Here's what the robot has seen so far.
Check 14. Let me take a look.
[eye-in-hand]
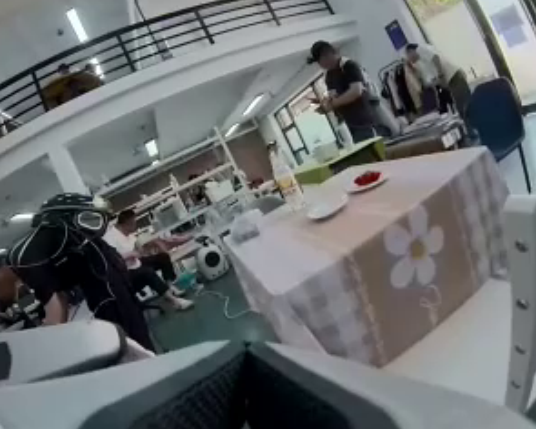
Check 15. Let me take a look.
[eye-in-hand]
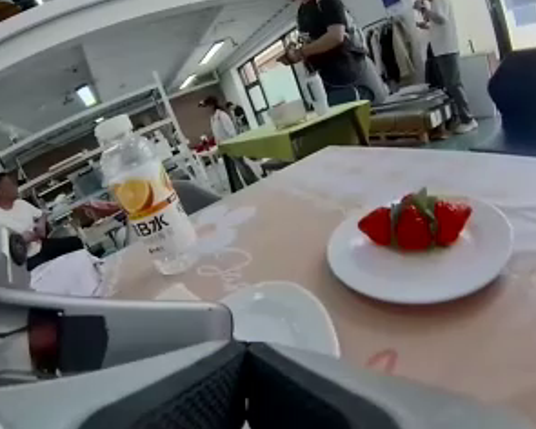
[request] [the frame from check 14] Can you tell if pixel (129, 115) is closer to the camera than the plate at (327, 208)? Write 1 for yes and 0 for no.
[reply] 0
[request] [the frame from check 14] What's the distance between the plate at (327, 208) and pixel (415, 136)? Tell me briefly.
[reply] Approximately 3.26 m.
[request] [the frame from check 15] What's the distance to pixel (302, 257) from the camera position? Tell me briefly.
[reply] 0.27 m or so.
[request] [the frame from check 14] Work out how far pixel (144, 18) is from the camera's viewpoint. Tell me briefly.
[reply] Somewhere near 3.36 m.
